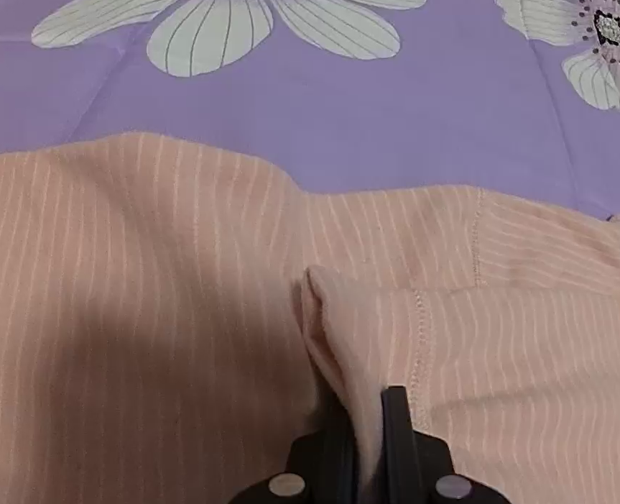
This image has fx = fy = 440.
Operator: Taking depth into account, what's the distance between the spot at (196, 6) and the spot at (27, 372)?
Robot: 194 mm.
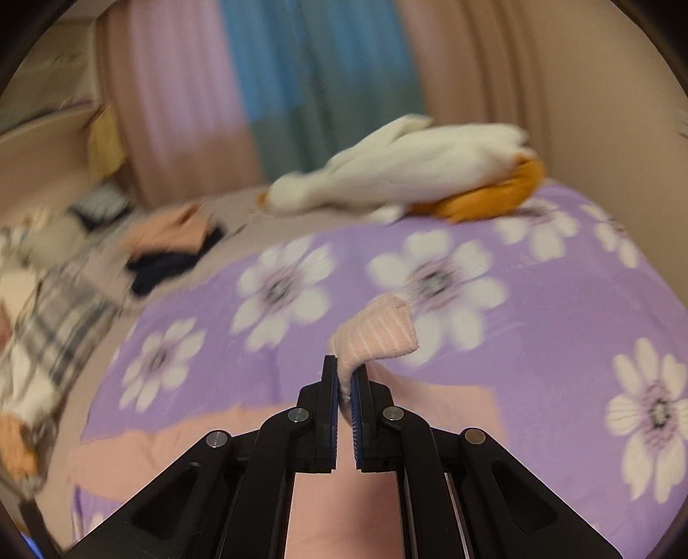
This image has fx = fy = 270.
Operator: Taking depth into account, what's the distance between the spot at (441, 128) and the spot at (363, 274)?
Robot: 369 mm.
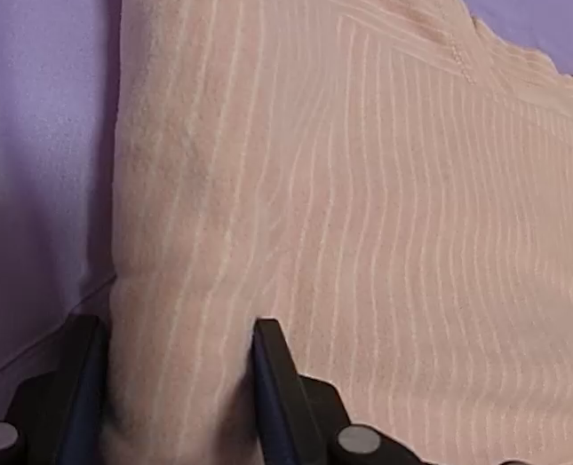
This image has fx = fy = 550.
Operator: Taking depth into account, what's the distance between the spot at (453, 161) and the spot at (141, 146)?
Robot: 109 mm.
